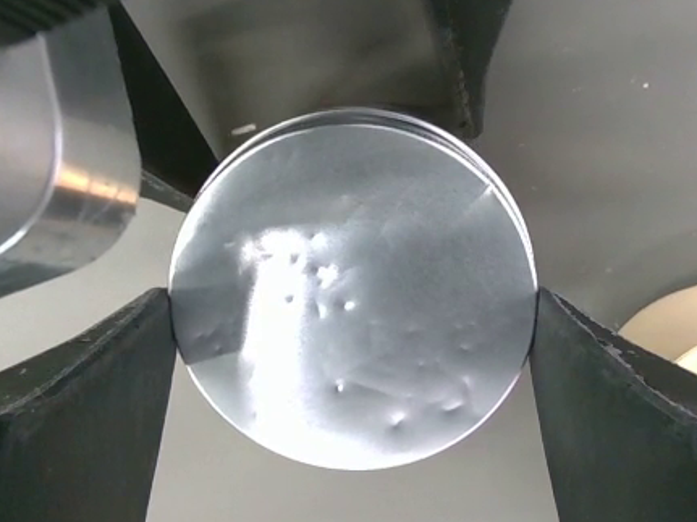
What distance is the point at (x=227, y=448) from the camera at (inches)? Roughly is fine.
9 inches

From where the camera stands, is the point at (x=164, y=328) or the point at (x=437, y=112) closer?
The point at (x=164, y=328)

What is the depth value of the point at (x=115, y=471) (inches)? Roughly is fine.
4 inches

